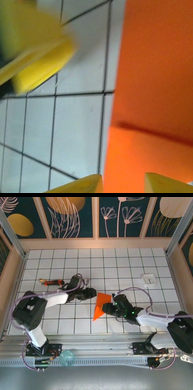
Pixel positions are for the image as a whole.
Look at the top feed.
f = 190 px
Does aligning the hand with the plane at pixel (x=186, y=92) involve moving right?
Yes

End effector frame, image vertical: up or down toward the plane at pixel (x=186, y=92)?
Up

